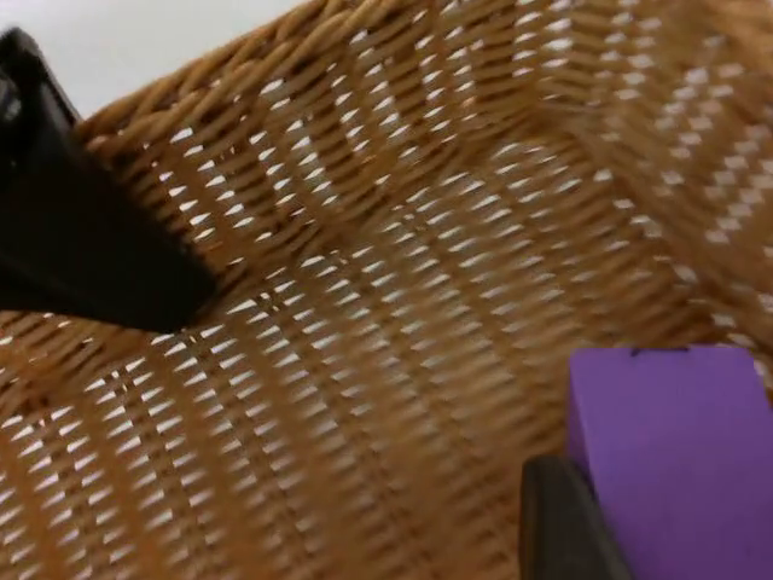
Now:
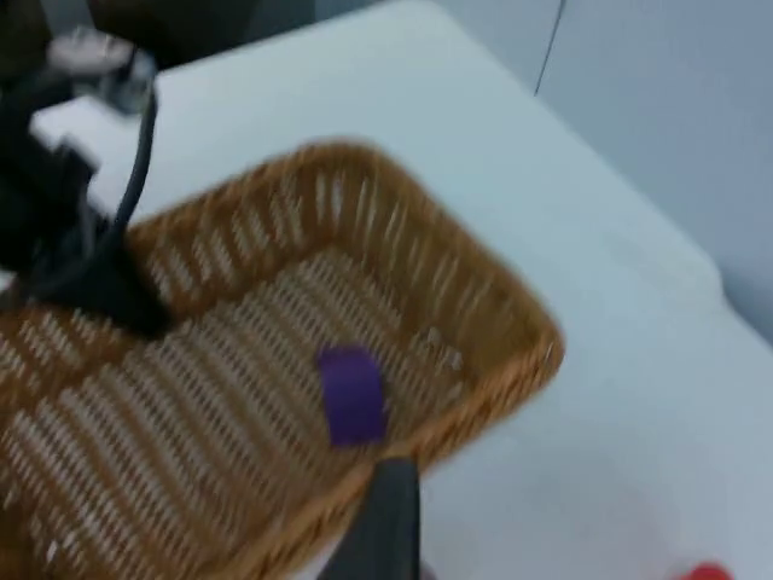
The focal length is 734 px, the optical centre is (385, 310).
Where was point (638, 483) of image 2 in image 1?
out of view
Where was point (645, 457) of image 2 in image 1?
out of view
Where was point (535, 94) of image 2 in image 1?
out of view
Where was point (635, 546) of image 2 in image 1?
out of view
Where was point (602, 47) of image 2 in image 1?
out of view
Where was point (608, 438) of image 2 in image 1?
out of view
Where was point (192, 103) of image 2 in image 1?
out of view
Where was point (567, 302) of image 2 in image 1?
out of view
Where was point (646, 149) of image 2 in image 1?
out of view
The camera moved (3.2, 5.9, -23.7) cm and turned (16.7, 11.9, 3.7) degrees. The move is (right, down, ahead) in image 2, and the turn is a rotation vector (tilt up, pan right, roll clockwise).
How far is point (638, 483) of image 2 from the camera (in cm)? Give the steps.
Match in image 1: out of view, so can't triangulate
Estimated depth ≈ 55.9 cm
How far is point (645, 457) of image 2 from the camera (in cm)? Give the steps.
Match in image 1: out of view, so can't triangulate
Estimated depth ≈ 57.2 cm
